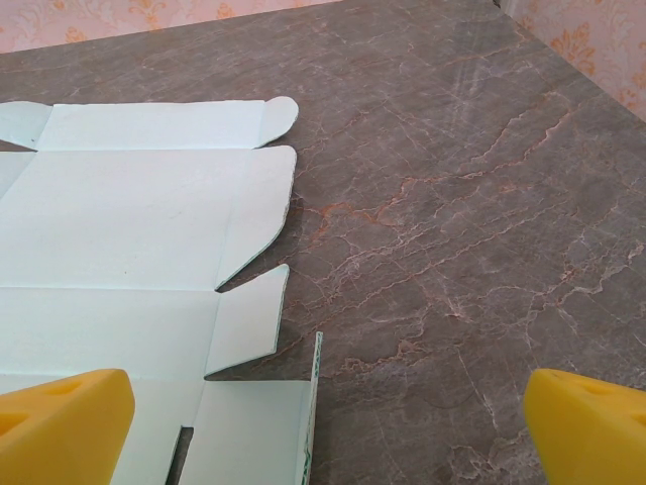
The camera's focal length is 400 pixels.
Now find how far the spot at 48,249 is from the paper box @ 130,254. Reply in plain English. It's about 45 mm.
From where this photo was taken, how far away is the spot at 522,24? Reply in plain English. Maybe 360 mm.
Which one's further back, the spot at 48,249 or the spot at 78,158? Reply in plain English. Farther: the spot at 78,158
